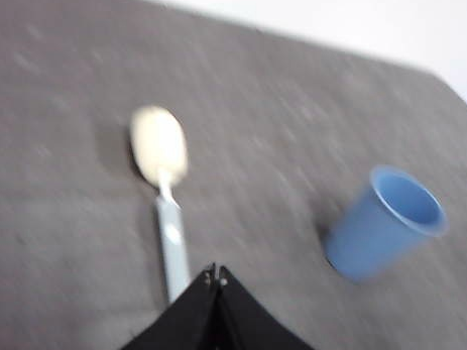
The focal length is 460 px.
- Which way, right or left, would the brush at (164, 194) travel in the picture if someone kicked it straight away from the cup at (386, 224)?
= left
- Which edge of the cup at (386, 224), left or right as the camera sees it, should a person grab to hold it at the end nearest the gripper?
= left
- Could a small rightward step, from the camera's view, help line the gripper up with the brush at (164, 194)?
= no
